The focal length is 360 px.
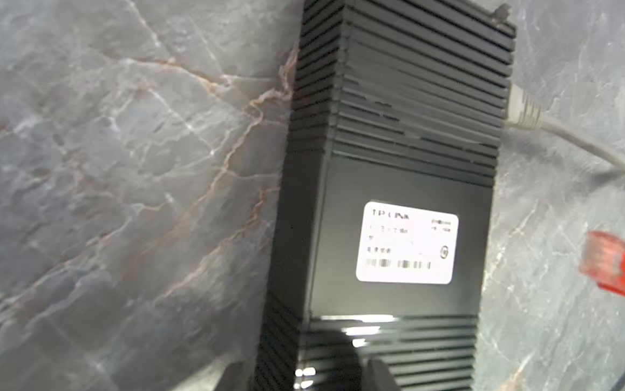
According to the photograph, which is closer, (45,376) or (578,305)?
(45,376)

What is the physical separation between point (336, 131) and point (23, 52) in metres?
0.076

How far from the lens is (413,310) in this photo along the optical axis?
0.352 ft

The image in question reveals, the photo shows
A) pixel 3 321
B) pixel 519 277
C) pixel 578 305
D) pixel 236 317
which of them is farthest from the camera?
pixel 578 305

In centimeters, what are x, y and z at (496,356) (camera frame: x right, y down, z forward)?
(8.2, 6.7, 17.0)

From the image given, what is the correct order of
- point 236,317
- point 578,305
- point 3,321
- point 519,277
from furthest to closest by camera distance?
point 578,305
point 519,277
point 236,317
point 3,321

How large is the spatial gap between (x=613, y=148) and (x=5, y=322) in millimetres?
255

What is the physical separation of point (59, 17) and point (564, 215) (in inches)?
8.68

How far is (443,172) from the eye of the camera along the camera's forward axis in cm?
10.9

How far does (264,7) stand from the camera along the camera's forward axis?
10.7 cm

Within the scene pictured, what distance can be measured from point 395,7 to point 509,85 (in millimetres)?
48

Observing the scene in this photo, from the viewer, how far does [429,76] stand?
104 millimetres

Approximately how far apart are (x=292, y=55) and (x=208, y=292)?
0.234ft

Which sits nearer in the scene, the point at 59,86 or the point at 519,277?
the point at 59,86

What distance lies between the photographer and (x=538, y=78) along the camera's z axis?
173 millimetres

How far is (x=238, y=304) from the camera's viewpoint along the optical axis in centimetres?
11.0

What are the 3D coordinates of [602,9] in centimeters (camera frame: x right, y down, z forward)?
(15.4, -9.3, 19.5)

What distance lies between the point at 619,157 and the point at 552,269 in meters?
0.067

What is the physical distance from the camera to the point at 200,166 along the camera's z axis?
3.99 inches

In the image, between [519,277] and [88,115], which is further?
[519,277]

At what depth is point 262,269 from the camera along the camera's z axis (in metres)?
0.112

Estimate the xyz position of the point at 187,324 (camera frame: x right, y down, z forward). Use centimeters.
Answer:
(-3.5, 3.4, 10.3)

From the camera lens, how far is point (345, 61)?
93mm
